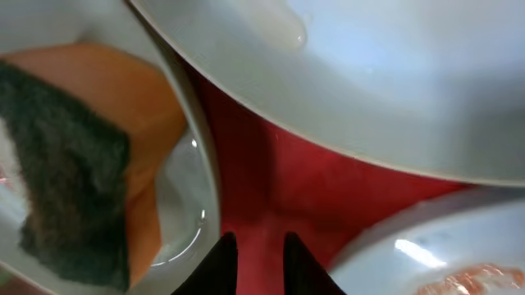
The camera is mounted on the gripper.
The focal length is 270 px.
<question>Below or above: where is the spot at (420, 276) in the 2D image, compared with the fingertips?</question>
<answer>The spot at (420, 276) appears below the fingertips in the 2D image.</answer>
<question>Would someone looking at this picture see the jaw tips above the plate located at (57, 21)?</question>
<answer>No.</answer>
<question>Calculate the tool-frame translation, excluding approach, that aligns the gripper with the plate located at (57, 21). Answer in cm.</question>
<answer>Aligning the claw with the plate located at (57, 21) in the gripper frame takes 6.8 cm to the left and 7.3 cm up.</answer>
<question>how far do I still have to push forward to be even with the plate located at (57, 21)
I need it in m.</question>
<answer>0.026 m.</answer>
